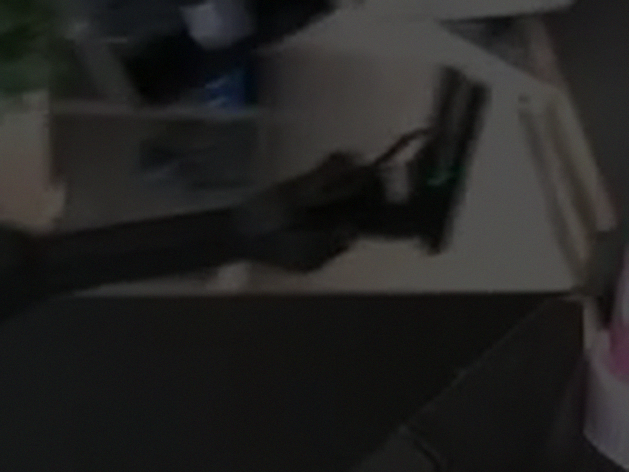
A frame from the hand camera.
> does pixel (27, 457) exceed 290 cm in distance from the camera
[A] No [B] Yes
A
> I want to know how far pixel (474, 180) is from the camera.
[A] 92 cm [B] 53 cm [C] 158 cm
A
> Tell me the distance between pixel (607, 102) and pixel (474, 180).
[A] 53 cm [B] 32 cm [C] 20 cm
B
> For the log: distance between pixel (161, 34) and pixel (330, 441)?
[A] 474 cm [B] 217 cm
B
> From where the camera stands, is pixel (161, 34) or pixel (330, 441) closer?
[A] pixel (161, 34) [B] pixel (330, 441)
A
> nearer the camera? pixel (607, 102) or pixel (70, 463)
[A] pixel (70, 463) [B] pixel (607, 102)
B
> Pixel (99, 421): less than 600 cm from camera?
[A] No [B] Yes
B
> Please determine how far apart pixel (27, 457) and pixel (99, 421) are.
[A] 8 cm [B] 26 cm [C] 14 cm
C
